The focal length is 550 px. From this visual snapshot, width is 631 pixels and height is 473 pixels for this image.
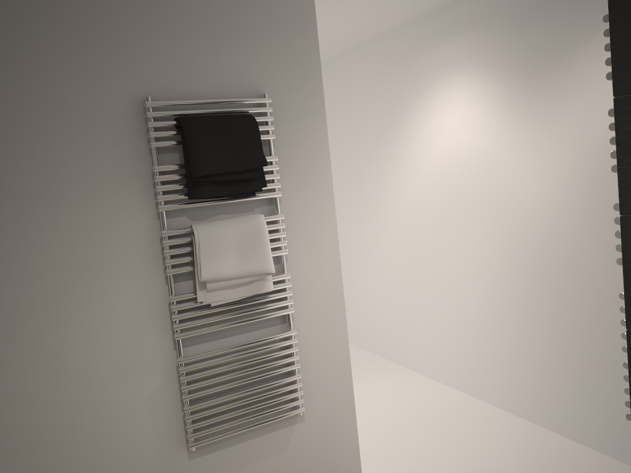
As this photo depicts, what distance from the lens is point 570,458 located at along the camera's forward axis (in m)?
2.80

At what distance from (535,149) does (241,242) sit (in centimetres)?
178

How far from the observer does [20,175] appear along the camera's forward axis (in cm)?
174

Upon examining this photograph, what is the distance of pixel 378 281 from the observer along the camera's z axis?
444 cm

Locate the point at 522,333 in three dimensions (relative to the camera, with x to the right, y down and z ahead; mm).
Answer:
(1202, 669, 3176)

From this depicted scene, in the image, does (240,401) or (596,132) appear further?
(596,132)

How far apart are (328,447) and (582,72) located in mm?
2099

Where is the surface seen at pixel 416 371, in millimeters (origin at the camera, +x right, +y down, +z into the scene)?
(765, 1159, 4149)

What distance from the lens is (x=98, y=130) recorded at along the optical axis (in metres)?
1.85

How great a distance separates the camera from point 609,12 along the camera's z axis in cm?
126

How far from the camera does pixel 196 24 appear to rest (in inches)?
78.4

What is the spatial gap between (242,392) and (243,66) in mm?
1238

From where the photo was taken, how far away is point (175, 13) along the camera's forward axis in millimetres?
1954

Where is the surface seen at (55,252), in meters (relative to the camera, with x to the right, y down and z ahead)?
(-0.85, 0.11, 1.79)

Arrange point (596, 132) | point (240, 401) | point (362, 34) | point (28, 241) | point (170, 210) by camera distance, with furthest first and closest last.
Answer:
point (362, 34) → point (596, 132) → point (240, 401) → point (170, 210) → point (28, 241)

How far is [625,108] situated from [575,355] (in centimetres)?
200

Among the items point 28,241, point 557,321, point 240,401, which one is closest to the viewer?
point 28,241

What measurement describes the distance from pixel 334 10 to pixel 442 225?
1.54 meters

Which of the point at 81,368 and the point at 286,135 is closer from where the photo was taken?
the point at 81,368

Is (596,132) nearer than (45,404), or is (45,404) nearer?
(45,404)

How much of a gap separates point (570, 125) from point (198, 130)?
1.88 metres

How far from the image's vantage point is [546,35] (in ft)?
9.11

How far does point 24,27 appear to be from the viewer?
1735 mm
